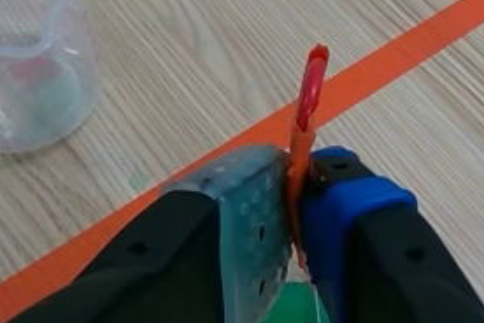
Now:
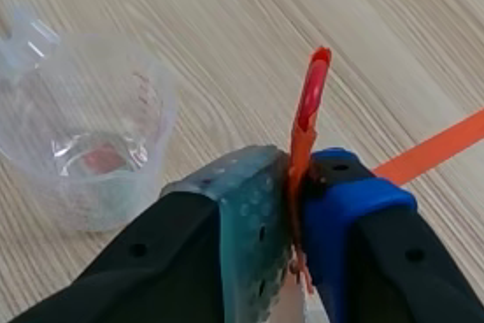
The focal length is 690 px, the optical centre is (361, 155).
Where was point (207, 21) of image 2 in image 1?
out of view
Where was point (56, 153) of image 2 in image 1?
out of view
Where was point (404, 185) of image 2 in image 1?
[423, 61]
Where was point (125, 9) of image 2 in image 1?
out of view
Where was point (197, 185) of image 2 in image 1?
on the gripper
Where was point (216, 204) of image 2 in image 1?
on the gripper
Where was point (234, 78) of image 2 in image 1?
out of view
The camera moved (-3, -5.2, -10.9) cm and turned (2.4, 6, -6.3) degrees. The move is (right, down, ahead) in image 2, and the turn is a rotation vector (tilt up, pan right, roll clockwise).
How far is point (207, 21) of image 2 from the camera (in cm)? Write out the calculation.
Same point in image 1: out of view, so can't triangulate
Depth ≈ 50.3 cm
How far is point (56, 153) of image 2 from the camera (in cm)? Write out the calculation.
Same point in image 1: out of view, so can't triangulate
Depth ≈ 42.5 cm
